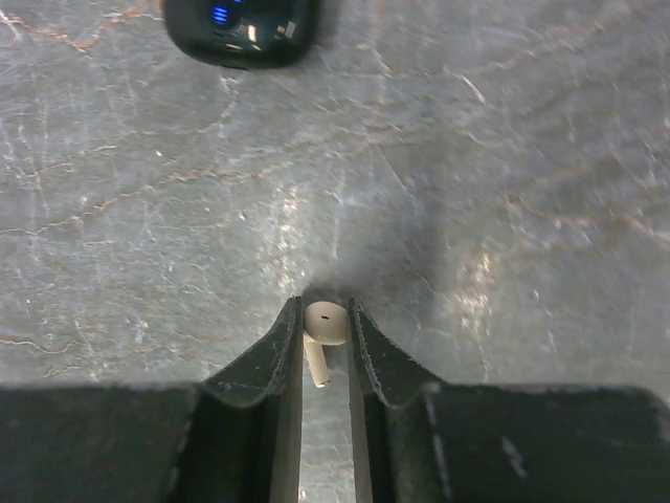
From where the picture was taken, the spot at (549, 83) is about 132 mm away.
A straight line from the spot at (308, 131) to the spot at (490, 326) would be 95 mm long.
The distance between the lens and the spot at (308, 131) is 148 mm.
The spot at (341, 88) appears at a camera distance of 144 mm.
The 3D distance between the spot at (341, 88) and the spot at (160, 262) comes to 98 mm.
